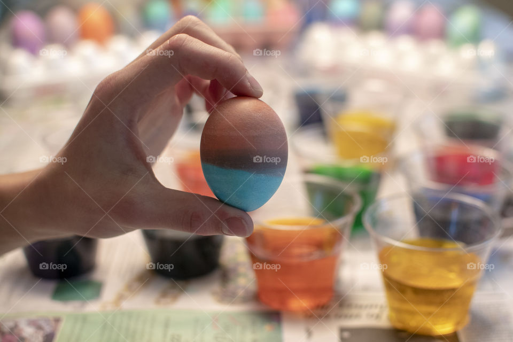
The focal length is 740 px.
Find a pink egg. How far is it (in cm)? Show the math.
Pixel: (28, 31)
Endpoints: (20, 10), (36, 54)
Apparent size = √((36 − 20)² + (54 − 10)²) = 47 px
Real size ≈ 5.5 cm
Distance from the camera = focal length × real size ÷ apparent size = 740 × 5.5 ÷ 47 = 86.6 cm
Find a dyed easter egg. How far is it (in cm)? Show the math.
Pixel: (243, 152)
Endpoints: (241, 96), (246, 210)
Apparent size = √((246 − 241)² + (210 − 96)²) = 114 px
Real size ≈ 6.2 cm
Distance from the camera = focal length × real size ÷ apparent size = 740 × 6.2 ÷ 114 = 40.2 cm
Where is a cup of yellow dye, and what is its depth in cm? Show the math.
Pixel: (431, 257)
Endpoints: (427, 334), (435, 191)
Apparent size = √((435 − 427)² + (334 − 191)²) = 143 px
Real size ≈ 9.1 cm
Distance from the camera = focal length × real size ÷ apparent size = 740 × 9.1 ÷ 143 = 47.1 cm
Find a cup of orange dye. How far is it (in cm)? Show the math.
Pixel: (301, 241)
Endpoints: (277, 309), (325, 176)
Apparent size = √((325 − 277)² + (309 − 176)²) = 141 px
Real size ≈ 9.4 cm
Distance from the camera = focal length × real size ÷ apparent size = 740 × 9.4 ÷ 141 = 49.3 cm
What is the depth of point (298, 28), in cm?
104.9
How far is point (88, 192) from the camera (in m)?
0.42
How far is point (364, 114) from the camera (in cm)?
70.6
